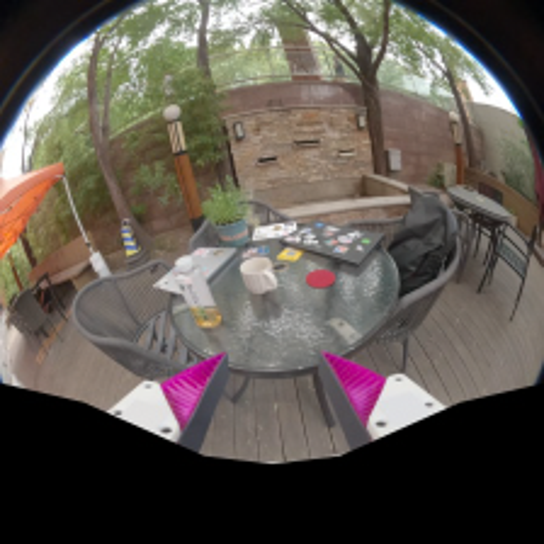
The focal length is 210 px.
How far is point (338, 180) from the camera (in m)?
3.629
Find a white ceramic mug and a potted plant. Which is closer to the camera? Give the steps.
White ceramic mug: pixel (258, 275), depth ≈ 57.4 cm
Potted plant: pixel (224, 207), depth ≈ 88.6 cm
Comparison: 57.4 < 88.6
Closer to the camera: white ceramic mug
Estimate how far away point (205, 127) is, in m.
2.418
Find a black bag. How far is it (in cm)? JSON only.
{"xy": [426, 241], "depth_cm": 63.6}
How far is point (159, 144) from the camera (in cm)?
234.2
